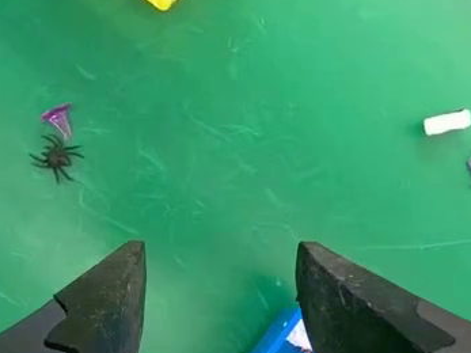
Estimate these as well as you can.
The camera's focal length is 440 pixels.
If this photo were cut into a left photo and a right photo, which one, left or right, would the black spider at pixel (59,154) mostly fit into? Answer: left
To get the black spider at pixel (59,154) closer to the gripper, should someone slide it left or right in the camera image? Answer: right
